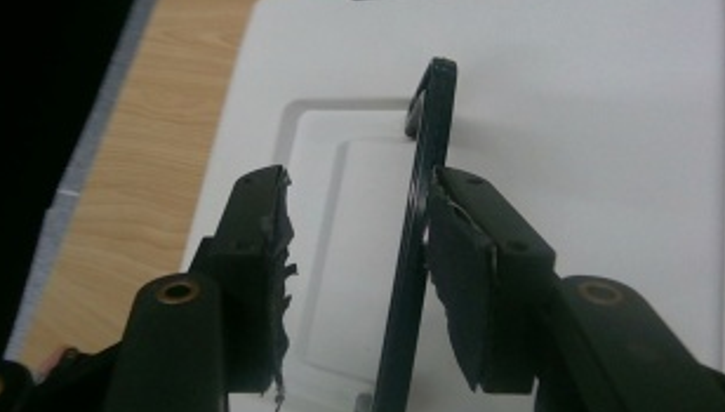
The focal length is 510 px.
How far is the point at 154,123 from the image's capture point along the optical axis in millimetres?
435

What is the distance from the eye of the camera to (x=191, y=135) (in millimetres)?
413

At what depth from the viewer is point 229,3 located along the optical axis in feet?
1.427

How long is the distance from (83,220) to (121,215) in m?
0.046

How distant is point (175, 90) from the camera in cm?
43.4

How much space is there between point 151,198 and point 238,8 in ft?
0.594

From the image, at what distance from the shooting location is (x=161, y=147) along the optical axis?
0.424m

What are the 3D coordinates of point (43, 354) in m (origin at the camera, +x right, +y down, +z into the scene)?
(-0.273, 0.128, 0.419)

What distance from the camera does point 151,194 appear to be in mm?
415

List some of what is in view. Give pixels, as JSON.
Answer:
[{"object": "lid", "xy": [580, 109]}, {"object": "black handle", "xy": [422, 224]}]

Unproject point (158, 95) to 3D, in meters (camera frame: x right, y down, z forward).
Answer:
(-0.183, -0.099, 0.441)

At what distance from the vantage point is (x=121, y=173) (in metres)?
0.436

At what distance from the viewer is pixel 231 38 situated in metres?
0.423
